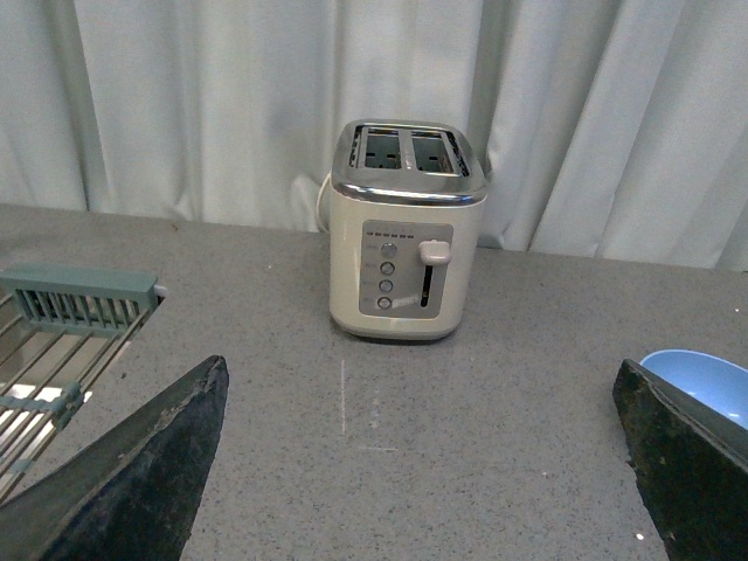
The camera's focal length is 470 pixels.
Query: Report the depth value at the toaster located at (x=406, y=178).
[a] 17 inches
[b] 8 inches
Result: a
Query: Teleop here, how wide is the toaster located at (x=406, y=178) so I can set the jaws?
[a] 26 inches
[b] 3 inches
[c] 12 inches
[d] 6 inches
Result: d
